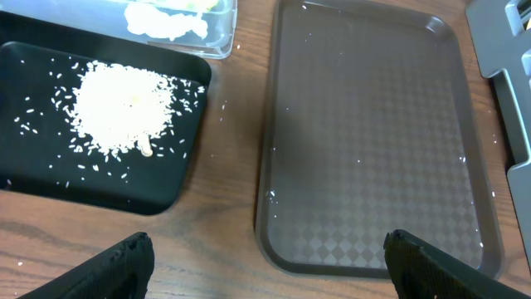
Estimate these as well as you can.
1. Sideways and up-down adjustment to point the claw at the black tray at x=36, y=41?
left by 27.9 cm, then up by 4.8 cm
2. How far forward is the black tray at x=36, y=41, measured from the fingertips along where the gripper points?
around 27.5 cm
